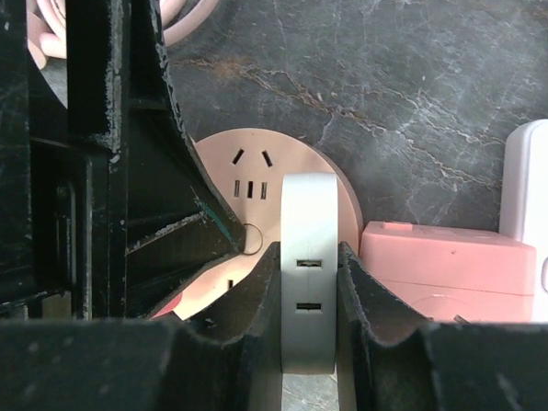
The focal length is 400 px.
The spot at (x=535, y=208) — depth? [meters]
0.145 metres.

Compute the norm of the vector from the spot at (x=135, y=273) to the spot at (x=535, y=208). [meters]
0.147 metres.

Is the spot at (x=135, y=273) or is the spot at (x=350, y=228) the farther one from the camera?
The spot at (x=350, y=228).

From where this photo was taken, how far away is the spot at (x=326, y=81)? [meters]
0.196 metres.

Would the spot at (x=183, y=262) be more than 0.31 metres from the camera in this shot?
No.

